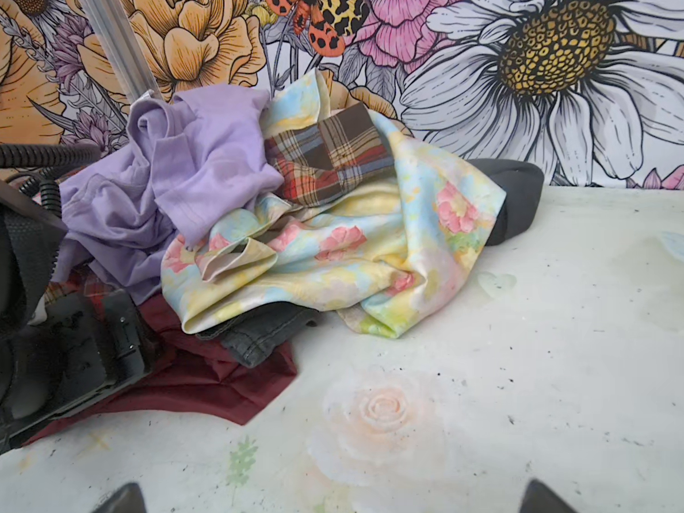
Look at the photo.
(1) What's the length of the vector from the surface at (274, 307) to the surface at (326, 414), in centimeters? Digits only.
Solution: 8.9
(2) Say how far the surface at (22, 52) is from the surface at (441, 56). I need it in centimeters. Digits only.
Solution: 57.2
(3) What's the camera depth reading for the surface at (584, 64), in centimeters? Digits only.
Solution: 41.3
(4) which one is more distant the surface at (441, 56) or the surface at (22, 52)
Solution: surface at (22, 52)
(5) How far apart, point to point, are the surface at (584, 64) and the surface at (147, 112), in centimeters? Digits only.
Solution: 44.5
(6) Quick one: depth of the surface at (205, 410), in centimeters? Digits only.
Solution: 30.4
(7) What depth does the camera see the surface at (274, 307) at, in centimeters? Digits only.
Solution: 31.5
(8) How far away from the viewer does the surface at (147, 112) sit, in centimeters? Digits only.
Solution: 38.8
